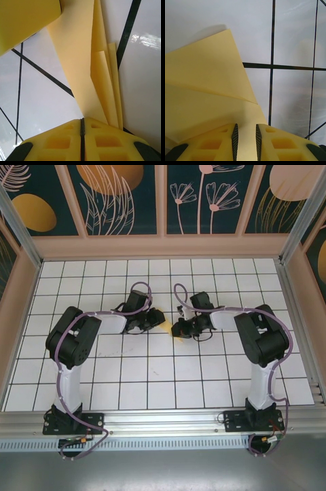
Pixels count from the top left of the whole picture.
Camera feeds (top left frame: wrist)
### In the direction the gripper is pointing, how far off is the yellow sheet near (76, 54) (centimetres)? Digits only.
1.8

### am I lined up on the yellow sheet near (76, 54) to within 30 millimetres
No

